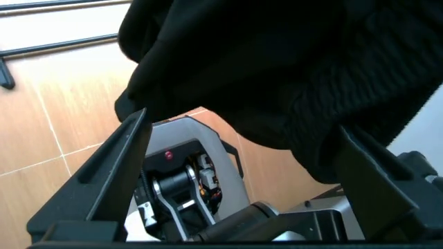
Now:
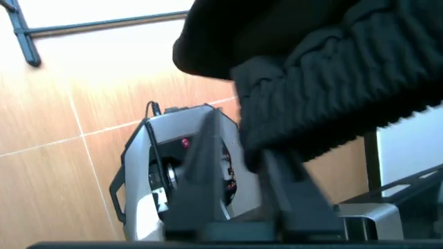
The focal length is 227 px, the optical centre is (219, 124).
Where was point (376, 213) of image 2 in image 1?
[341, 205]
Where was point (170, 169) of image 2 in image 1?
[155, 183]
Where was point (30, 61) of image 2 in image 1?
[3, 83]
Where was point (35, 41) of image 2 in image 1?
[8, 64]
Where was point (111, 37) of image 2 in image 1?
[88, 56]
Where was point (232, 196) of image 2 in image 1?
[218, 204]
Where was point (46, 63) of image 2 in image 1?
[20, 85]
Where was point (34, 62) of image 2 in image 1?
[8, 85]
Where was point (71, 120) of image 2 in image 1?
[50, 141]
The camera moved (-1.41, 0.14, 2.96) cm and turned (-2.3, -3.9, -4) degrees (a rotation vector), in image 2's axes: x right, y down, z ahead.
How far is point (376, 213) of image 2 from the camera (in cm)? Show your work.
Same point in image 1: (341, 205)
Lens distortion: small
Without the rotation = (341, 205) rotated by (2.3, 3.9, 4) degrees = (354, 207)
Shift in x = 354 - 376 = -22 px
Pixels from centre = 354 - 219 = 135 px
Depth = (focal length * move right - pixels from centre * move ahead) / shift = (227 * (-1.41) - 135 * 2.96) / (-22) = (-320.07 - 399.6) / (-22) = -719.67 / (-22) = 32.7 cm
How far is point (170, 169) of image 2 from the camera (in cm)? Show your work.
Same point in image 1: (155, 183)
Lens distortion: small
Without the rotation = (155, 183) rotated by (2.3, 3.9, 4) degrees = (168, 169)
Shift in x = 168 - 170 = -2 px, too small to triangulate
Depth ~ 90.6 cm
